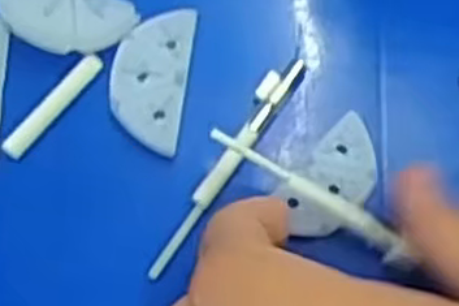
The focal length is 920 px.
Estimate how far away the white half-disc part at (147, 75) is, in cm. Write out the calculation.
Edge pixels: (185, 9), (161, 156)
Physical size ≈ 4.0 cm
Size in pixels = √((185 - 161)² + (156 - 9)²) = 149 px
Distance = focal length · physical size / size in pixels = 920 · 4.0 / 149 = 24.7 cm
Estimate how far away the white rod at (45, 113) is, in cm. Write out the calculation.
Edge pixels: (99, 57), (6, 155)
Physical size ≈ 3.6 cm
Size in pixels = √((99 - 6)² + (155 - 57)²) = 135 px
Distance = focal length · physical size / size in pixels = 920 · 3.6 / 135 = 24.5 cm
